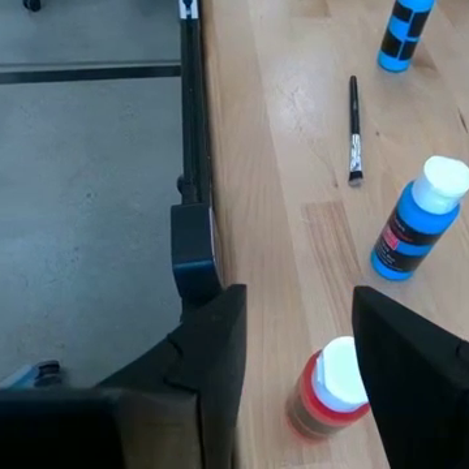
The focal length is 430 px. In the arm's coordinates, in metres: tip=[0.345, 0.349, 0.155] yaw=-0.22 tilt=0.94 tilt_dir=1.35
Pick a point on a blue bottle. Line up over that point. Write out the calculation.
Blue bottle: pixel (404, 43)
Spot straight below the gripper: (280, 419)
Gap right in the image ≈ 0.123 m
Gap up in the image ≈ 0.331 m
Image right, in the arm's axes = (cos(yaw), sin(yaw)) = (cos(-0.22), sin(-0.22)) = (0.976, -0.218)
Image up, in the arm's axes = (-sin(yaw), cos(yaw)) = (0.218, 0.976)
Move = gap right × image right + gap up × image up = 0.123 × (0.976, -0.218) + 0.331 × (0.218, 0.976) = (0.192, 0.296) m
New position = tip + move = (0.345, 0.349) + (0.192, 0.296) = (0.537, 0.645) m
Length of the move = √(0.192² + 0.296²) = 0.353 m
Lined up already (within 0.02 m)? 0.353 ≥ 0.02, so no
